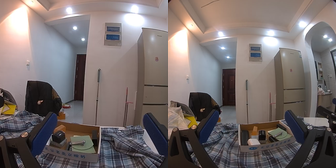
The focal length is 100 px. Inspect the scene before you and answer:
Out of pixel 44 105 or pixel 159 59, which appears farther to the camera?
pixel 44 105

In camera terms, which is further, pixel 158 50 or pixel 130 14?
pixel 130 14

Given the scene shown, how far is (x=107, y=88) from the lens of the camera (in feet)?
5.76

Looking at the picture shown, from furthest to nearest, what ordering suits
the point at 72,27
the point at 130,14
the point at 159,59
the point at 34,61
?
the point at 72,27, the point at 34,61, the point at 130,14, the point at 159,59

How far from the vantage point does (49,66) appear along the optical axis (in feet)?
9.23

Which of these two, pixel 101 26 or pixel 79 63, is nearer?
pixel 101 26

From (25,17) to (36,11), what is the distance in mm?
389

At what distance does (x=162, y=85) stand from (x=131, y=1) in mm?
1610

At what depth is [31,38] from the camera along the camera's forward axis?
1.94 meters

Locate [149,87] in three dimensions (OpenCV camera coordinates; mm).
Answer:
(825, 40, 1117)

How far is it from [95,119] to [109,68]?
97.4 centimetres

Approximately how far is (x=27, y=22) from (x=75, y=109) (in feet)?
9.61

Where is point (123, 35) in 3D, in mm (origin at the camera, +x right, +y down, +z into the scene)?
(717, -912, 1665)

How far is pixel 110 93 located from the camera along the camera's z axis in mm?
1735

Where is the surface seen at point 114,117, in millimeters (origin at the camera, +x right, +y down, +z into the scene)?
(527, 598, 1701)

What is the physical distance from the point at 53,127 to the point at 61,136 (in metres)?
0.25

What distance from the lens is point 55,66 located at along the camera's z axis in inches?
123.55

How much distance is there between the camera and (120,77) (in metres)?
1.69

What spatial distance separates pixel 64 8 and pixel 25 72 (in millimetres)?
1601

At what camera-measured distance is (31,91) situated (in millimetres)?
1504

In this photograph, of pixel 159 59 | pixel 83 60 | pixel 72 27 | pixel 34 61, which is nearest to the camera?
pixel 159 59

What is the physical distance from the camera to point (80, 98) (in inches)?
184.95

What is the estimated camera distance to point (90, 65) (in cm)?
185.3
